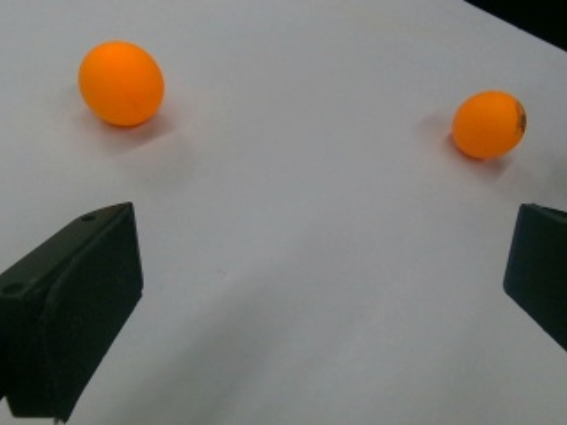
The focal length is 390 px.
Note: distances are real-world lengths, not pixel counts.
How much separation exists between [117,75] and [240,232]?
94mm

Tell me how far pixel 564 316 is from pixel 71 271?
0.319 ft

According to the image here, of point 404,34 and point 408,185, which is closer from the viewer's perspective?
point 408,185

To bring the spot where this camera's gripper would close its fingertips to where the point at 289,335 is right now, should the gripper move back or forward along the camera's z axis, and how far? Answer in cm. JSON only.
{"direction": "forward", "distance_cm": 4.2}

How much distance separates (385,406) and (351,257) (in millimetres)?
64

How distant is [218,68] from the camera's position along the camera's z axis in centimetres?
25.0

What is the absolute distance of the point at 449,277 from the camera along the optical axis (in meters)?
0.19

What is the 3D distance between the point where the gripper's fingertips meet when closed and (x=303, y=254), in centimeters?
6.8

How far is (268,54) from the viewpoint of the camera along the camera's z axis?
0.889 feet

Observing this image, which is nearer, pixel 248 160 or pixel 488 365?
pixel 488 365

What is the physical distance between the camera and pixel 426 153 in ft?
0.78

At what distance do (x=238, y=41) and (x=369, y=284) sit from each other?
0.20 m

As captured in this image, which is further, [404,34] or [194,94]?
[404,34]

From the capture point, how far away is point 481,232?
0.678ft

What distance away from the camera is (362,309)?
16.7 cm

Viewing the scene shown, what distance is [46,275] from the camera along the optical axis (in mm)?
63

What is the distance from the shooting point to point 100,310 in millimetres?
76

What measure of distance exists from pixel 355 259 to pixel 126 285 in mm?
118

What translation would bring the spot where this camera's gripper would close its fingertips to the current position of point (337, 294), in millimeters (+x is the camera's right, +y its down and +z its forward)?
(14, 34, 57)

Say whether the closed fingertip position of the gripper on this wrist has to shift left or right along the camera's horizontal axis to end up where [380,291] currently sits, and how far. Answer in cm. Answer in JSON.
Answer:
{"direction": "right", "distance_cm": 3.4}

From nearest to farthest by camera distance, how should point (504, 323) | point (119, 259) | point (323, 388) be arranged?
point (119, 259) < point (323, 388) < point (504, 323)

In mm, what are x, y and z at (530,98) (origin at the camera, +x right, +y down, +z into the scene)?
(195, -90, 302)

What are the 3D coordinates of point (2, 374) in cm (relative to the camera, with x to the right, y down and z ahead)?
(-4.4, 2.6, 6.0)

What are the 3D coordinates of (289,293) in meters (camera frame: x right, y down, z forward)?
(0.003, 0.034, 0.165)

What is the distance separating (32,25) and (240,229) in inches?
7.75

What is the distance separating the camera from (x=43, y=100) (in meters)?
0.20

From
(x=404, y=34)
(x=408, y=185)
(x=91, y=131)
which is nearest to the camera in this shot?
(x=91, y=131)
